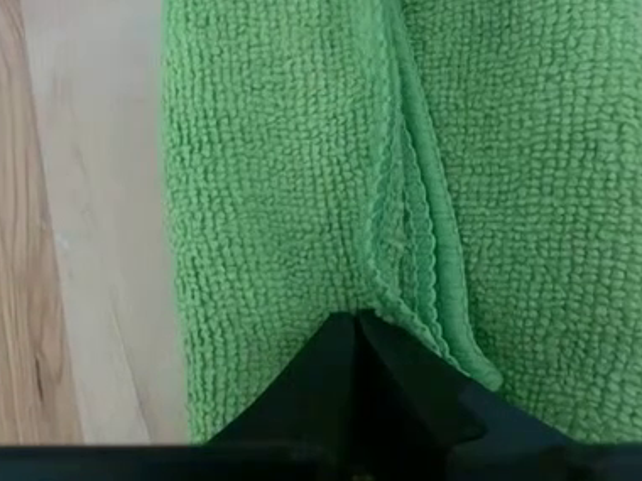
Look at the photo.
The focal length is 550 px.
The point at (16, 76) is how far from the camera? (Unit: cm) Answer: 14.1 cm
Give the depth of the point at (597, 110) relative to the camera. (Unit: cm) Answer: 10.0 cm
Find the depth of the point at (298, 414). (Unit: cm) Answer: 6.5 cm
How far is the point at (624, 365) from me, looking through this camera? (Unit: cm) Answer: 9.4 cm
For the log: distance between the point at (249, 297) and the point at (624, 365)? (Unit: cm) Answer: 6.7 cm
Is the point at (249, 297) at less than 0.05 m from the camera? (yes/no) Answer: No
